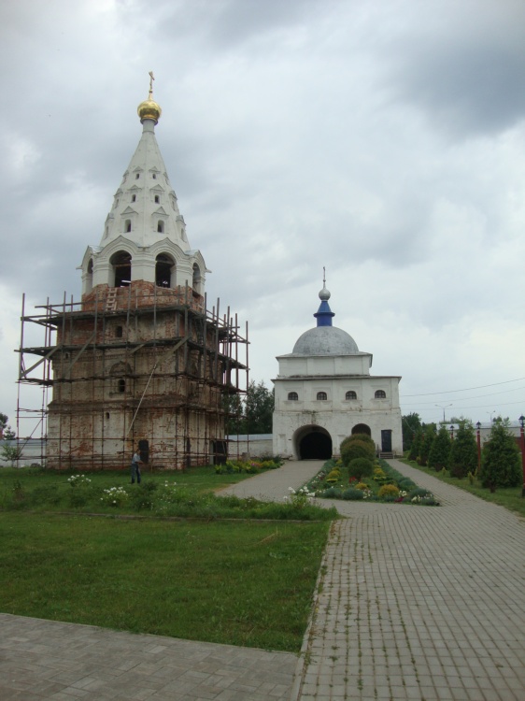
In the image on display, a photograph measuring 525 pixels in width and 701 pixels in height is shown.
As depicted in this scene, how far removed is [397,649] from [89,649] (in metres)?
2.57

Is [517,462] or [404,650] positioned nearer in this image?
[404,650]

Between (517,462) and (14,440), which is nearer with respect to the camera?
(517,462)

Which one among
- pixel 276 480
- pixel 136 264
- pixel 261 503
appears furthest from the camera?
pixel 136 264

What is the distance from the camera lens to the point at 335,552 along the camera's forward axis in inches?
348

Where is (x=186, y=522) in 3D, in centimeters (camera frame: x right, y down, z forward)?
(-145, 329, 1169)

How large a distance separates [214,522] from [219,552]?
9.91ft

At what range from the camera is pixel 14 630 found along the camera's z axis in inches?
222

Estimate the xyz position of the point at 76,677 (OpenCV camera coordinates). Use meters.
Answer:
(-1.39, 2.44, 4.57)

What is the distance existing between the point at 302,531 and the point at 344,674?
5.79 meters

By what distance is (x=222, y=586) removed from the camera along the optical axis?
698cm

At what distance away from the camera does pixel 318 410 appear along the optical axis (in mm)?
39906

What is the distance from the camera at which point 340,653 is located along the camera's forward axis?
16.5 feet

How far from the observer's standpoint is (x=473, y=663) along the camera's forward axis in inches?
186

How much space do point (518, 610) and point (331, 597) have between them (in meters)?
1.88

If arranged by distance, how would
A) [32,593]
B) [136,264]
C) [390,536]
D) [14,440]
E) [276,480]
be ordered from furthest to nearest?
[14,440] → [136,264] → [276,480] → [390,536] → [32,593]

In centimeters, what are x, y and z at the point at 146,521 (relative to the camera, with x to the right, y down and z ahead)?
(-228, 335, 1203)

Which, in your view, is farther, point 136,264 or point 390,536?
point 136,264

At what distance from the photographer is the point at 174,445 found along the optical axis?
27.5 metres

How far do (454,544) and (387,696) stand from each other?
5.67 m

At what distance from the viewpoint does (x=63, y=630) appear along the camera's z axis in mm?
5613

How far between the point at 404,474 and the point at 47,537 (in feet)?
61.2

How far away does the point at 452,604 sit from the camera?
628cm
